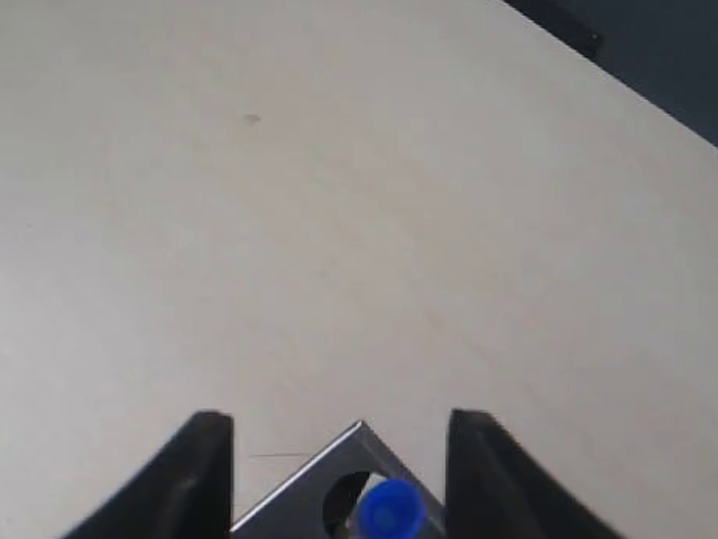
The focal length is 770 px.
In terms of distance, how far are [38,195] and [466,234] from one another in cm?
18.8

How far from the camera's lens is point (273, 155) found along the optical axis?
36.1cm

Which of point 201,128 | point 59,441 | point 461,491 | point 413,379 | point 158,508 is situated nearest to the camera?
point 158,508

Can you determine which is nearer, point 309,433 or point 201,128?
point 309,433

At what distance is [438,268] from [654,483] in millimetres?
118

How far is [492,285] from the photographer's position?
333 mm

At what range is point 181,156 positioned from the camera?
1.158 ft

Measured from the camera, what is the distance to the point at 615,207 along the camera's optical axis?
14.61 inches

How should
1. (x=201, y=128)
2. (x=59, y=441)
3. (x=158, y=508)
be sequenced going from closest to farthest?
(x=158, y=508), (x=59, y=441), (x=201, y=128)

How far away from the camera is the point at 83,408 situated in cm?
27.4

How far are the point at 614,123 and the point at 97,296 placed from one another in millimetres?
274

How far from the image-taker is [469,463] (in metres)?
0.104

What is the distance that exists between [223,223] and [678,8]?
534 mm

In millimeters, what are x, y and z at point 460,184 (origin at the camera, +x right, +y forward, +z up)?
(48, 367, 41)

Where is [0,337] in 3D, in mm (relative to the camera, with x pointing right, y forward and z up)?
(-133, 286, -25)

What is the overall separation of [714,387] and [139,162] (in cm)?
26.4

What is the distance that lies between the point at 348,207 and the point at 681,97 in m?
0.505

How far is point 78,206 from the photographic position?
0.328 metres

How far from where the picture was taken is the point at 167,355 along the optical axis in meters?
0.291

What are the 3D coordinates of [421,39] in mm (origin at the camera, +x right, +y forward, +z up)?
(35, 430, 129)

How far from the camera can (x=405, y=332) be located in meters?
0.312

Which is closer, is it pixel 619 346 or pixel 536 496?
pixel 536 496

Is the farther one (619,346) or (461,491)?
(619,346)
